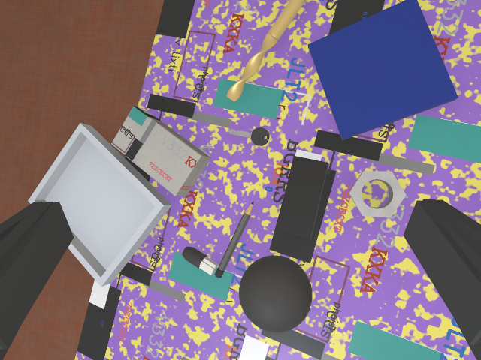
How far is the nut at x=391, y=201 in front of your fingers, counting only the direction they point? Use a full sentence.
=> The gripper's remaining advance to be level with the nut at x=391, y=201 is 0.146 m.
In the approach direction, what's the distance between the fingertips and the key? Use a full sentence.
=> Looking down the gripper's axis, the fingertips are behind the key by 0.227 m.
gap between jaw tips and the tile at x=382, y=70? Use a full sentence.
=> The distance from the fingertips to the tile at x=382, y=70 is 0.258 m.
Need the left-right offset of the key wrt the fingertips. Use a full sentence.
=> Measured sideways from the fingers, the position of the key is 0.016 m to the right.
Along the viewing direction, how far away is the plug? Use a full sentence.
=> The plug has a depth from the camera of 0.320 m.
So is the box at x=160, y=151 left of the fingers, or right of them? Use a full sentence.
=> With the gripper as reference, the box at x=160, y=151 sits to the left.
How far forward, along the gripper's axis, is the pencil from the tips of the jaws? Use a full sentence.
=> The forward distance from the fingertips along the approach axis to the pencil is 0.166 m.
